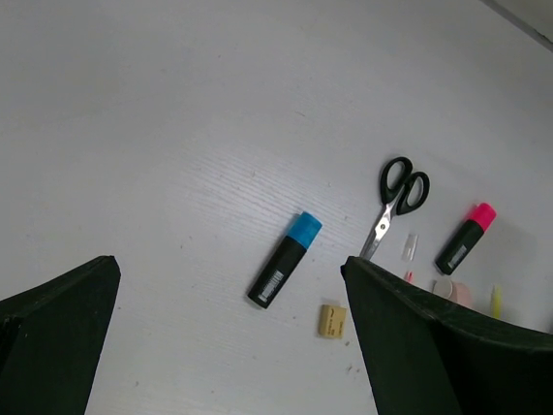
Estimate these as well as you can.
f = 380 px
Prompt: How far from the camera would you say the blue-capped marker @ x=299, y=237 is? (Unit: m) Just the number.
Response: 0.382

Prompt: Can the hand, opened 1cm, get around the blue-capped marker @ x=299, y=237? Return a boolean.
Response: false

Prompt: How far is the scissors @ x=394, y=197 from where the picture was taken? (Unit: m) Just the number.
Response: 0.434

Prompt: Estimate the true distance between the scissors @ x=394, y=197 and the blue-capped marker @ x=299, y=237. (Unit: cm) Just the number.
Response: 13.5

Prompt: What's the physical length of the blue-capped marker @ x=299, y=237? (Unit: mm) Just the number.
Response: 105

